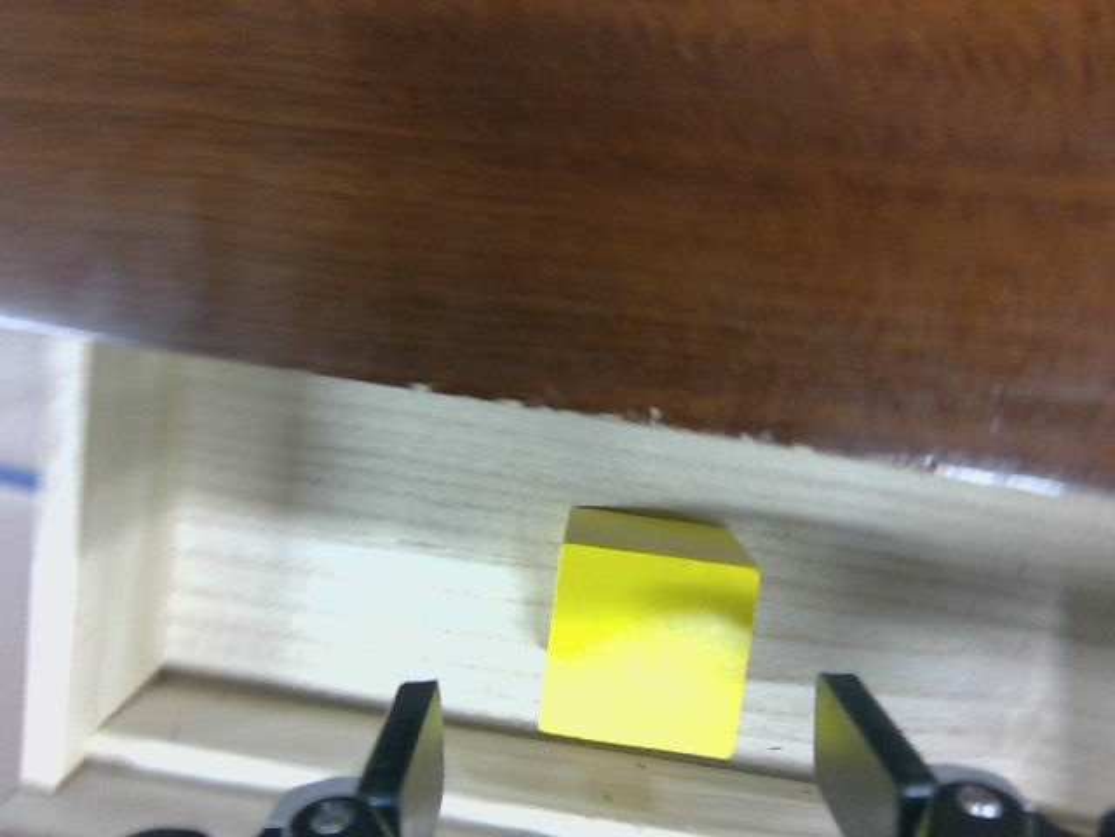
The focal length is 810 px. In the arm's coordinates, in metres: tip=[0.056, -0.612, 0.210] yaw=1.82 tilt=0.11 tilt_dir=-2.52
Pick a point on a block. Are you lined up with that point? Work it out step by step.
Block: at (655, 597)
Where the gripper would land: (620, 655)
Error right in the image ~ 0.009 m
Error up in the image ~ 0.014 m
Image right, in the arm's axes = (cos(yaw), sin(yaw)) = (cos(1.82), sin(1.82)) = (-0.247, 0.969)
Image up, in the arm's axes = (-sin(yaw), cos(yaw)) = (-0.969, -0.247)
Move = error right * image right + error up * image up = 0.009 * (-0.247, 0.969) + 0.014 * (-0.969, -0.247) = (-0.016, 0.005) m
Goal = tip + move = (0.056, -0.612) + (-0.016, 0.005) = (0.040, -0.607) m
Distance to move = sqrt((-0.016)**2 + 0.005**2) = 0.017 m
Lined up (within 0.02 m)? 0.017 < 0.02, so yes
